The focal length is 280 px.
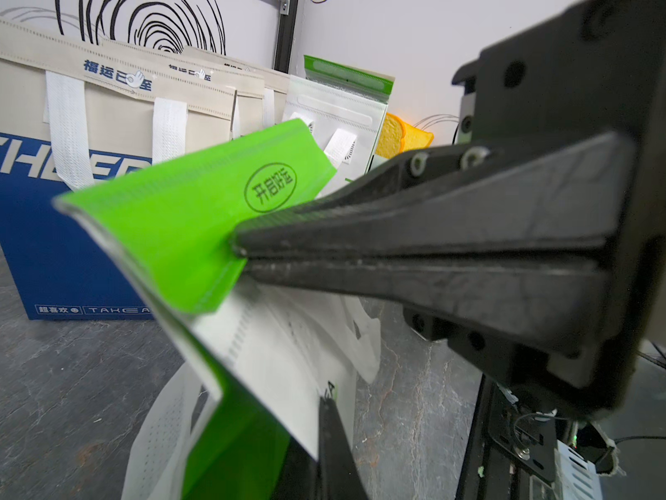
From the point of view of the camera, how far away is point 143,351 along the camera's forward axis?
300mm

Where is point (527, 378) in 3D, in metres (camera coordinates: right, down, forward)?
(0.063, 0.039, 0.095)

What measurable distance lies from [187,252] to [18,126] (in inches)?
11.35

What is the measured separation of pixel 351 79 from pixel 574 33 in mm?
327

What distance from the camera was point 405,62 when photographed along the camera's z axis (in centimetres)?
63.8

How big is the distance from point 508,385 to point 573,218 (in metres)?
0.061

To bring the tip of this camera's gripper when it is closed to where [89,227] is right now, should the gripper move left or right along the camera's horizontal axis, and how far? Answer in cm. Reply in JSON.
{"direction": "left", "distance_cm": 4.4}

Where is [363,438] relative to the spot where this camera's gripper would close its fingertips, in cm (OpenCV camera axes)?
(3.7, 13.4, 19.9)

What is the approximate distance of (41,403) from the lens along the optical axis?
0.770 ft

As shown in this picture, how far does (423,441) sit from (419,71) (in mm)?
651

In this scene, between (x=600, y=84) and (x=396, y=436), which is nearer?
(x=600, y=84)

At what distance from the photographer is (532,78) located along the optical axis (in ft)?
0.260

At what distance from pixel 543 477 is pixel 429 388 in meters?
0.129

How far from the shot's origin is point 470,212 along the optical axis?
0.057 metres

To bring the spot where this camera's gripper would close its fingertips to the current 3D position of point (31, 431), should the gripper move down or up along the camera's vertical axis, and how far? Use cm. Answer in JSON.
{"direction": "down", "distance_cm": 9.2}

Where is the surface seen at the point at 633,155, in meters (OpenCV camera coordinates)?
(0.056, -0.017, 0.056)

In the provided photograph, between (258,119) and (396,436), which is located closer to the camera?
(396,436)

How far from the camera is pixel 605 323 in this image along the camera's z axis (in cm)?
6.5

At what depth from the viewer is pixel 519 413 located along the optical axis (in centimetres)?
36.3

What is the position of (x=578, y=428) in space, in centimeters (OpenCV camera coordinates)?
(32.1, 22.0, 38.5)

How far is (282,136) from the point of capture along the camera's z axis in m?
0.101

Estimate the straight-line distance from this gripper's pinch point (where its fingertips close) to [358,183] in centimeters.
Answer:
7.2

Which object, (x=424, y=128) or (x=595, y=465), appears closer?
(x=595, y=465)

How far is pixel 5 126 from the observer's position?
212 millimetres

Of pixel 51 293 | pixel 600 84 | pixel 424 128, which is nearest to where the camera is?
pixel 600 84

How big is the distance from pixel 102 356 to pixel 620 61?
40.4 centimetres

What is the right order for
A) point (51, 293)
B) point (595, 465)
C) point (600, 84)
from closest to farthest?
1. point (600, 84)
2. point (51, 293)
3. point (595, 465)
